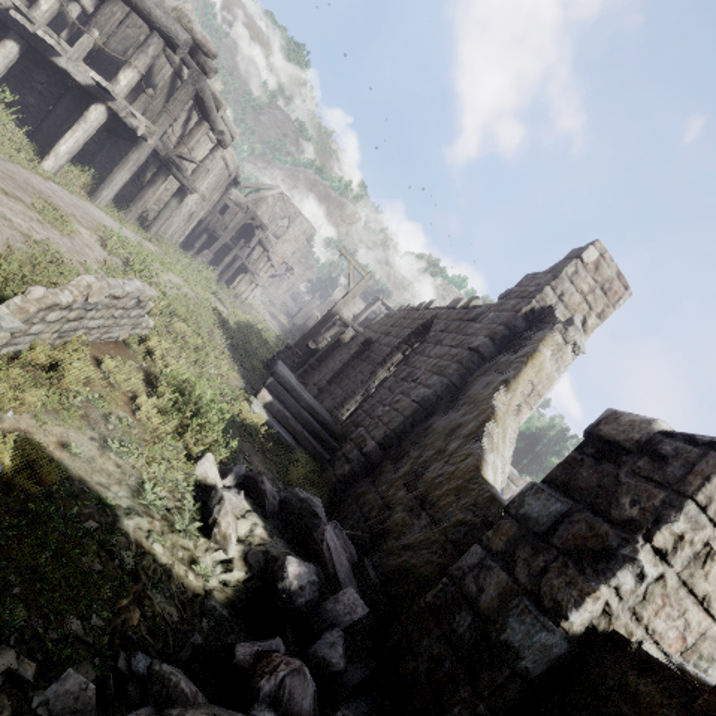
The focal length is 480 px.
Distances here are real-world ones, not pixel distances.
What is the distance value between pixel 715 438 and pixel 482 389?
4.50m

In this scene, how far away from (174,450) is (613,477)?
438 cm

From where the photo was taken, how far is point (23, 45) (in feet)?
36.3

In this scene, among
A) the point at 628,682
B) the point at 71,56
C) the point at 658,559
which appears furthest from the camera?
the point at 71,56

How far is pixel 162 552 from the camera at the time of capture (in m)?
3.98

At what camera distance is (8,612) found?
2502 mm

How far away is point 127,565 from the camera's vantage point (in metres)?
3.54

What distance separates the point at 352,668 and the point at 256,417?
5621 mm

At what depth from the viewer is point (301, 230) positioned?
5531 cm

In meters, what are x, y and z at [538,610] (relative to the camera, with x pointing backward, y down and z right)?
(-3.72, 1.94, 1.37)

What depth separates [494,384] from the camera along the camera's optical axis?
8.12 metres

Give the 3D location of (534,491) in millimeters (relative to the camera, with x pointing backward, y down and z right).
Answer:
(-4724, 1291, 1682)

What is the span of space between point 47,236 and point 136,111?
718cm

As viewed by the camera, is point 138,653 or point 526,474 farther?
point 526,474

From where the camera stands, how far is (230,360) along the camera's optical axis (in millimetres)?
12079

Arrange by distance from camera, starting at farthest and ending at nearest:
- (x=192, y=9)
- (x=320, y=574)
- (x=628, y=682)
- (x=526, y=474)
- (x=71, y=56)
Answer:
(x=526, y=474)
(x=192, y=9)
(x=71, y=56)
(x=320, y=574)
(x=628, y=682)

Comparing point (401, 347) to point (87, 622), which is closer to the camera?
point (87, 622)

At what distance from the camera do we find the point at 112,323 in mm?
6022

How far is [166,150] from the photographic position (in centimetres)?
1444

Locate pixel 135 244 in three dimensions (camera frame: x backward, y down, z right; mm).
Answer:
(-12634, -3069, -6065)

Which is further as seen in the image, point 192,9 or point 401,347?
point 192,9

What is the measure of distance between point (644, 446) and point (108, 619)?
4.38 metres

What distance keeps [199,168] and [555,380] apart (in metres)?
15.7
